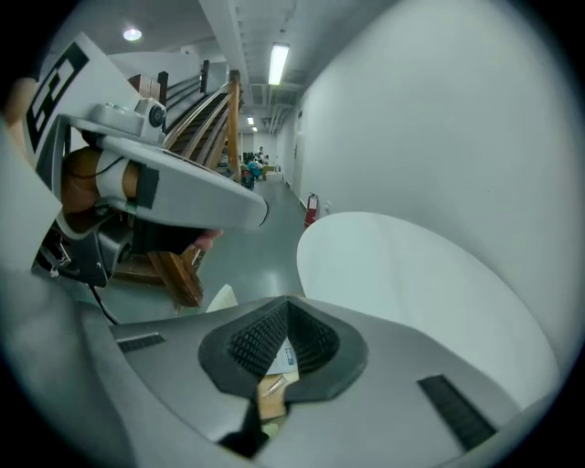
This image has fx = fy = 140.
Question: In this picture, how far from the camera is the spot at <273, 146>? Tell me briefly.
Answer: In this image, the depth of the spot at <273, 146> is roughly 4.76 m.

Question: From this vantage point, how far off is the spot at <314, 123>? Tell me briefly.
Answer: The range from the camera to the spot at <314, 123> is 1.73 m.

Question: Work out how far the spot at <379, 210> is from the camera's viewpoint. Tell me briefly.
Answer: The distance from the camera to the spot at <379, 210> is 0.78 m.

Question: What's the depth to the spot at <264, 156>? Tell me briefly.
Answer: Looking through the camera, the spot at <264, 156> is about 4.95 m away.

